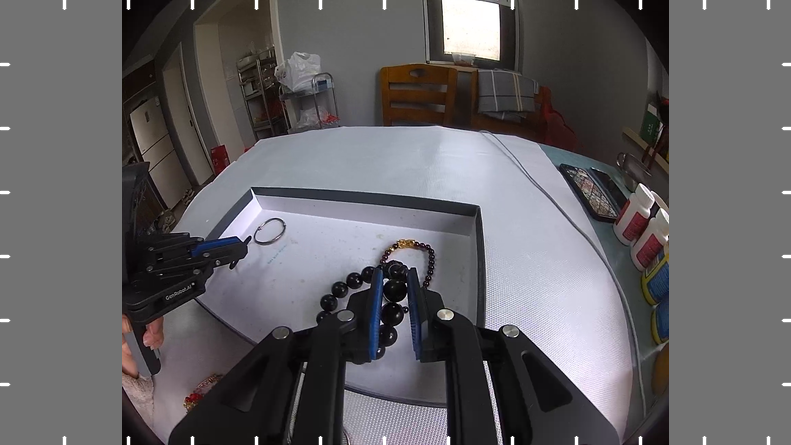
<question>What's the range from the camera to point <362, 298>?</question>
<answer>9.0 centimetres</answer>
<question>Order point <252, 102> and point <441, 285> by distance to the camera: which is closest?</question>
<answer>Point <441, 285></answer>
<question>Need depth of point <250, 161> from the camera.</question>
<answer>42.7 centimetres</answer>
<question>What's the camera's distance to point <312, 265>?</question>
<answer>19.7 centimetres</answer>
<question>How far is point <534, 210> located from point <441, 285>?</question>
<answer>17.5 centimetres</answer>
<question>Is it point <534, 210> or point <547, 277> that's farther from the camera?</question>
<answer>Point <534, 210></answer>
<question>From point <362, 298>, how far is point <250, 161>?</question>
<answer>52.2 centimetres</answer>
